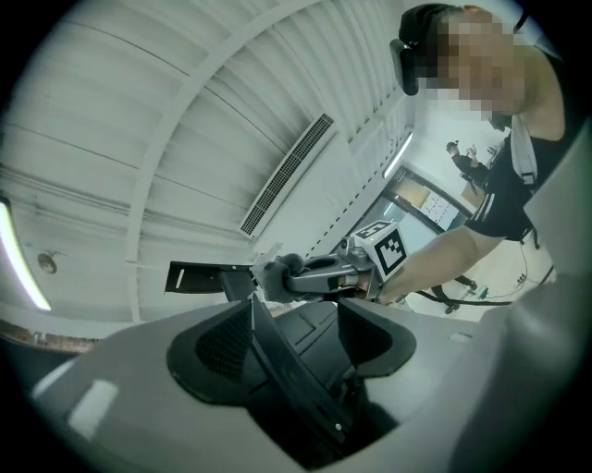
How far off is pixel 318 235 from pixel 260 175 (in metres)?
2.268

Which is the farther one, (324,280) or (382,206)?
(382,206)

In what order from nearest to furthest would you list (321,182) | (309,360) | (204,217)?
(309,360) → (204,217) → (321,182)

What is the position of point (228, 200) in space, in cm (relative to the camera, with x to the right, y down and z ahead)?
(-67.9, -33.9, 134.0)

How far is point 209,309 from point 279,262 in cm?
12.0

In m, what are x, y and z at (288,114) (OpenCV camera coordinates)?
(-0.067, -1.133, 1.095)

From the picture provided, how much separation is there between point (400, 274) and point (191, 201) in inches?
58.36

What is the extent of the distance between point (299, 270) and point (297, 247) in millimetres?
2864

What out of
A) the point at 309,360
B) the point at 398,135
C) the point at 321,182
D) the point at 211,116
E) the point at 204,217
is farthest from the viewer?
the point at 398,135

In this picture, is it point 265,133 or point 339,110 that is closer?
point 265,133

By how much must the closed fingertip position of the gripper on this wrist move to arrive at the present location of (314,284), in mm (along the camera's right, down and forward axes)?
(18, 19, 80)

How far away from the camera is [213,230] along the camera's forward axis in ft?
4.749

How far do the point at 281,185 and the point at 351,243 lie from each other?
1139mm

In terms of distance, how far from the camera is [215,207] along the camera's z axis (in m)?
1.295

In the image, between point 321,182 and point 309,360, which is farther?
point 321,182

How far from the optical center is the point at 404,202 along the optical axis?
2.992 meters

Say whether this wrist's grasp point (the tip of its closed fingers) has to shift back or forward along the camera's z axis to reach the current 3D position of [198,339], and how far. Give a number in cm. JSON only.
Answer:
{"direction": "back", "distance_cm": 6.9}

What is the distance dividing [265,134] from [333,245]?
3.193 meters

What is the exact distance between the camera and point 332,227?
3506 mm

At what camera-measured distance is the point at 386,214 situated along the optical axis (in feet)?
10.780

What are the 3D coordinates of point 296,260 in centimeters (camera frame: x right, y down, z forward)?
(0.2, 3.6, 18.2)

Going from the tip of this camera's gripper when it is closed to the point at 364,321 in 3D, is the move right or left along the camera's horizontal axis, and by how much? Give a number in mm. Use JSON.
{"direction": "right", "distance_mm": 27}

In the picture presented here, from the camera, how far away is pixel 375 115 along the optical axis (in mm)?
1638

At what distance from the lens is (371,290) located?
178 millimetres

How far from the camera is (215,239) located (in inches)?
61.09

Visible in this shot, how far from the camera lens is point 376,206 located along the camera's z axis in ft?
11.301

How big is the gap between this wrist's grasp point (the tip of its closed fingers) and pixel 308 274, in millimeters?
88
